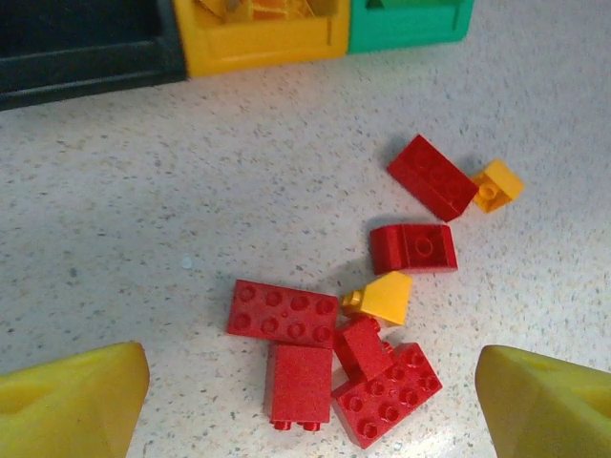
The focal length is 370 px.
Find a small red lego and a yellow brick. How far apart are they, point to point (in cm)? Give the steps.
Small red lego: at (444, 190), depth ≈ 27.5 cm
Yellow brick: at (499, 185), depth ≈ 27.8 cm
Gap in the image plane ≈ 4.3 cm
Depth gap = 27.8 − 27.5 = 0.3 cm
Total distance = √(gap in the image plane² + depth gap²) = √(4.3² + 0.3²) = 4.3 cm
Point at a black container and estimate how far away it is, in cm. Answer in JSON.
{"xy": [60, 57], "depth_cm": 21.0}
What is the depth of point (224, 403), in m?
0.214
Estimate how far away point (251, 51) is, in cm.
25.1
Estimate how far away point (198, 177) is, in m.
0.253
